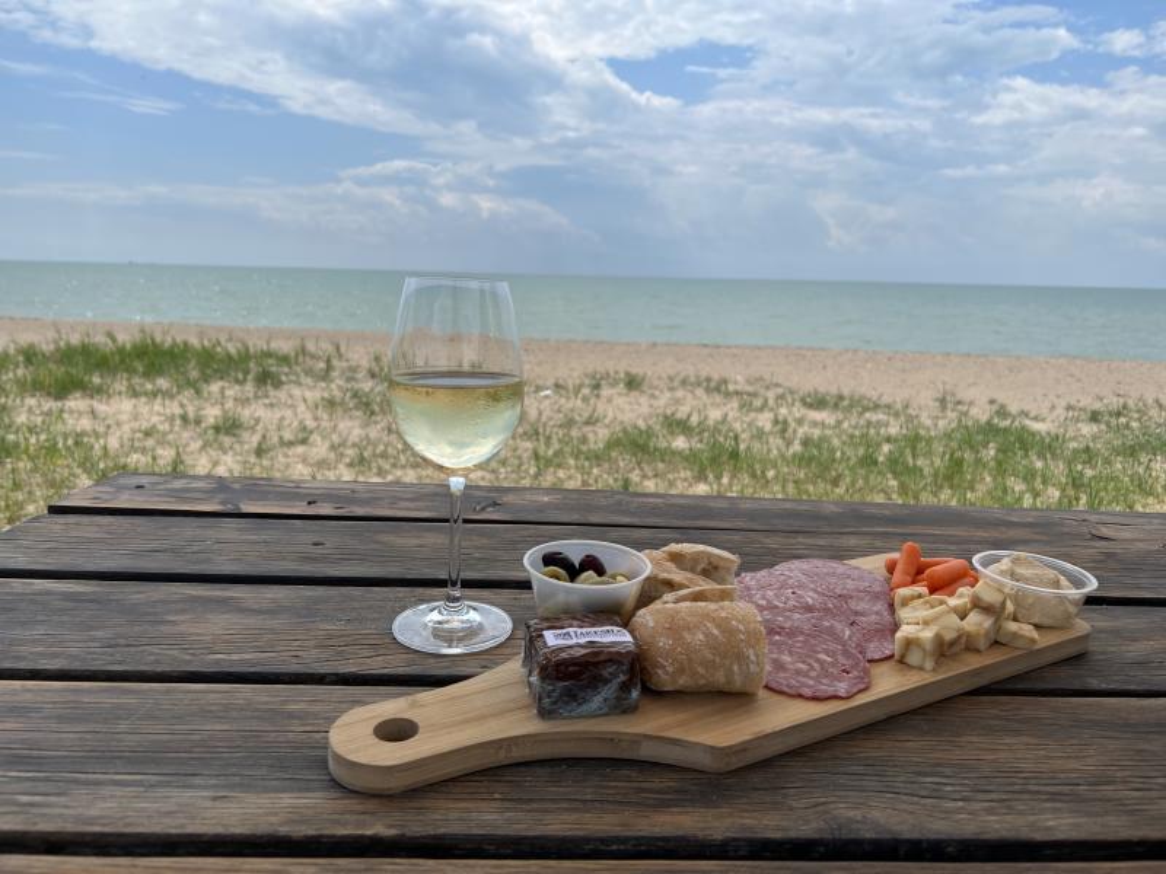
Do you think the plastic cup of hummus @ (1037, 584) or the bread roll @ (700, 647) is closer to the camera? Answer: the bread roll
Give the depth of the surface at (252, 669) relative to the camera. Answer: 68.0 cm
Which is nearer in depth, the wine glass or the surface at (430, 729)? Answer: the surface at (430, 729)
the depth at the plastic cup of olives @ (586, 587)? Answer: 67.5 cm
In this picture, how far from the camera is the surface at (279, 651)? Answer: 70.1 cm
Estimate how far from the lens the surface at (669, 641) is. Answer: 64.6 cm
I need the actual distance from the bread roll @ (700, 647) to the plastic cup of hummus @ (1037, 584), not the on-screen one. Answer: 24.3 cm
